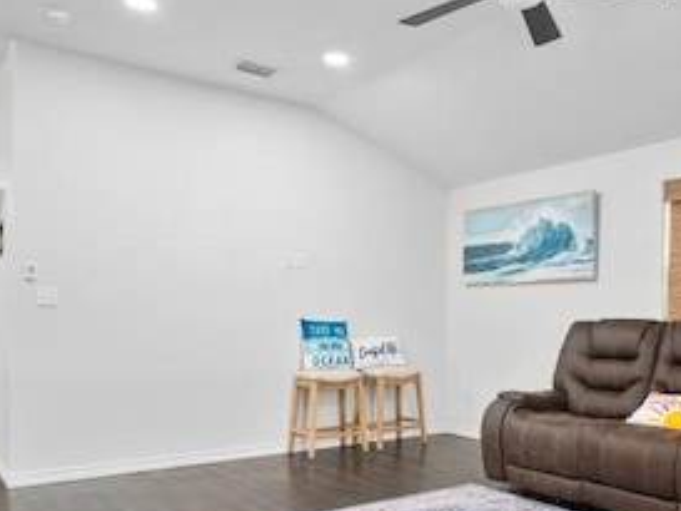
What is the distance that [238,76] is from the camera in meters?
5.33

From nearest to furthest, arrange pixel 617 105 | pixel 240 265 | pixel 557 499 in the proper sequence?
pixel 557 499 → pixel 617 105 → pixel 240 265

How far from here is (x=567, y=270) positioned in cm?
535

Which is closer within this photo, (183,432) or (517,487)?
(517,487)

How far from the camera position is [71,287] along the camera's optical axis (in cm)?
491

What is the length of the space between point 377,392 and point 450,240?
176cm

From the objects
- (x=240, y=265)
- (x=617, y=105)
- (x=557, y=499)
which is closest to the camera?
(x=557, y=499)

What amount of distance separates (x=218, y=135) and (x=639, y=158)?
3087 mm

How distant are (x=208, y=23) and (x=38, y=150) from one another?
4.51 feet

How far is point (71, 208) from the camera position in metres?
4.96

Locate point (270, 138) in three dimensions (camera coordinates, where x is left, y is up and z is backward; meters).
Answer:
(0.49, 0.88, -5.78)

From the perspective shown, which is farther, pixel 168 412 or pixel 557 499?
pixel 168 412

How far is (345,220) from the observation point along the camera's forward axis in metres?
6.10

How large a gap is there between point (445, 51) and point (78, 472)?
11.9 ft

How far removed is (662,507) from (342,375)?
282 cm

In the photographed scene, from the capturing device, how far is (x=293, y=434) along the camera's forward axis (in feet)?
18.1

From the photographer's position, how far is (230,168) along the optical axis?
5570 millimetres

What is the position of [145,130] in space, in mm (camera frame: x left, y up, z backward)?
(1277, 827, -5259)

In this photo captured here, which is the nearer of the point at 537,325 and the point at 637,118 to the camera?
the point at 637,118

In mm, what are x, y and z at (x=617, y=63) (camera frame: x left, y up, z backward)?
(-1702, 1163, -4212)

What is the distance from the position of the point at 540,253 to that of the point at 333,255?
171cm

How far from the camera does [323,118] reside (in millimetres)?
6054

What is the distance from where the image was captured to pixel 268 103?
228 inches
